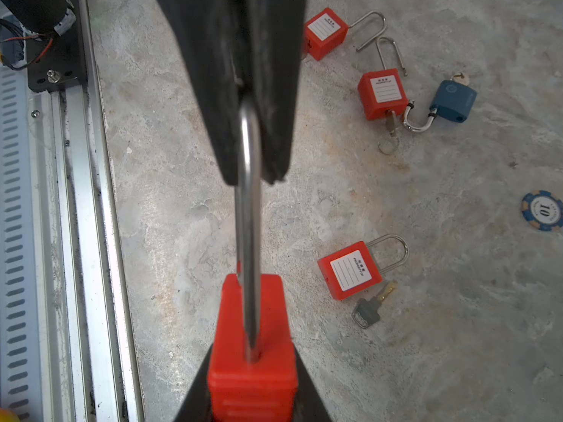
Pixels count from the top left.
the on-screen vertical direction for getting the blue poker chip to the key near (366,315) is down
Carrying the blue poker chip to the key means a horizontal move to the left in the frame.
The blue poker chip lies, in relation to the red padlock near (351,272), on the right side of it in the image.
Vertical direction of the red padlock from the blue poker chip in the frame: down
